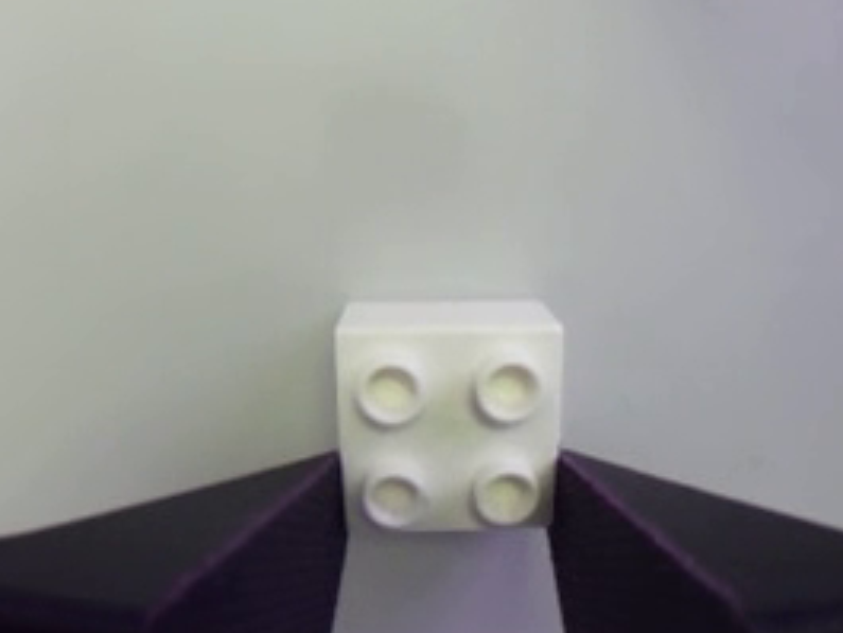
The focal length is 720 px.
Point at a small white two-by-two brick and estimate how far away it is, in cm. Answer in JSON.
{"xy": [446, 364], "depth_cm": 10.2}
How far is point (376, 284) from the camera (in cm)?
11.6
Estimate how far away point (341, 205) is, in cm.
11.4
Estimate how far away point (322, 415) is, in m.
0.119
